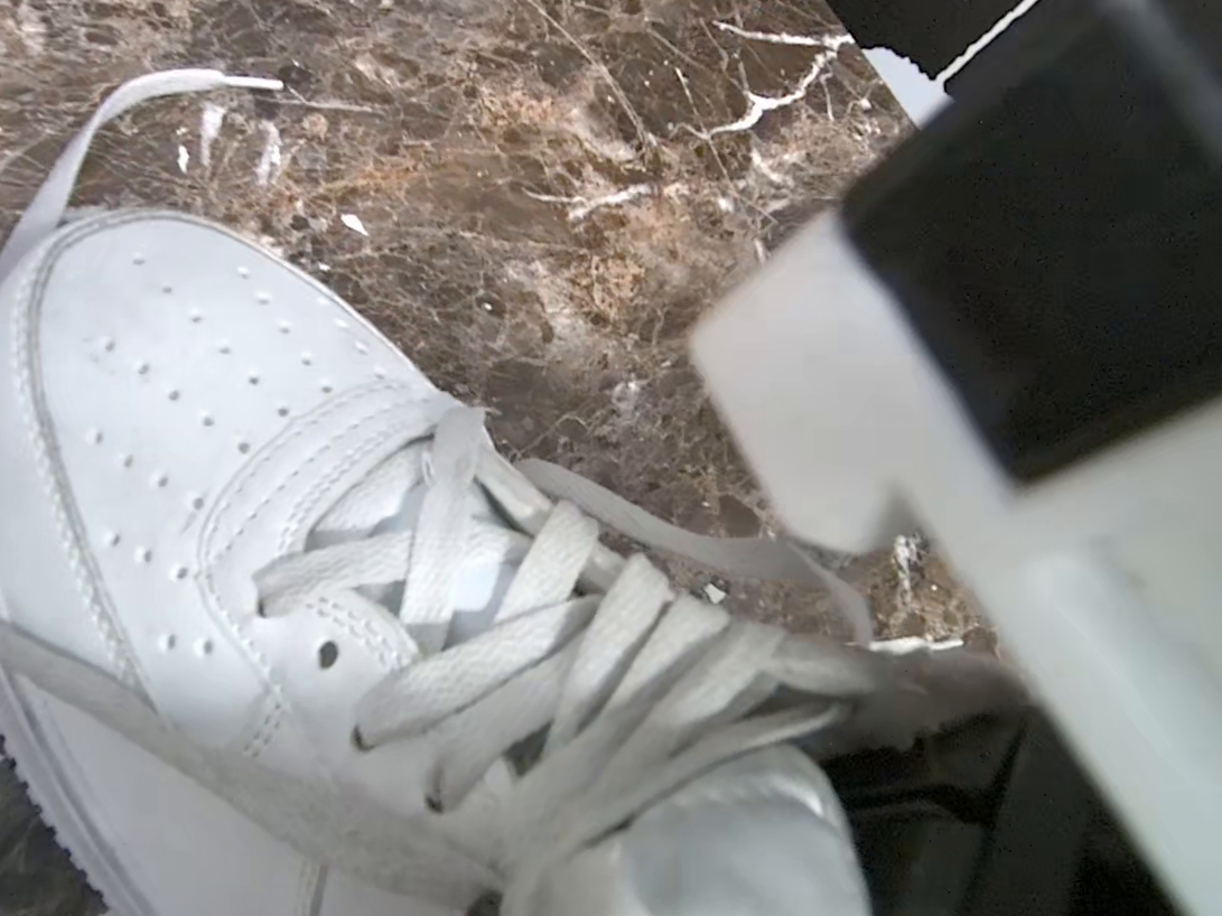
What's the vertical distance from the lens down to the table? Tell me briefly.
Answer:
The lens's height over the table is 7.3 in.
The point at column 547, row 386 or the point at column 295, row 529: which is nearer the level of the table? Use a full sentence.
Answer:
Of the point at column 547, row 386 and the point at column 295, row 529, the point at column 547, row 386 is lower.
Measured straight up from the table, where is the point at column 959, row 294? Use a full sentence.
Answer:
The point at column 959, row 294 is 6.1 in above the table.
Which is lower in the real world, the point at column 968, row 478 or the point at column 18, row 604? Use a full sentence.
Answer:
The one that's lower is the point at column 18, row 604.
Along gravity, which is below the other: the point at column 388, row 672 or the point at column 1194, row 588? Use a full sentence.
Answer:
Of the point at column 388, row 672 and the point at column 1194, row 588, the point at column 388, row 672 is lower.
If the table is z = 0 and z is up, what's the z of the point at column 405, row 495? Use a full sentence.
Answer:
The point at column 405, row 495 is 2.5 in above the table.
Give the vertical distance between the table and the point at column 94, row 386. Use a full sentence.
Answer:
The point at column 94, row 386 is 1.9 in above the table.
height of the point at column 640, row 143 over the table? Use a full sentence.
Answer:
Relative to the table, the height of the point at column 640, row 143 is 0.0 in.
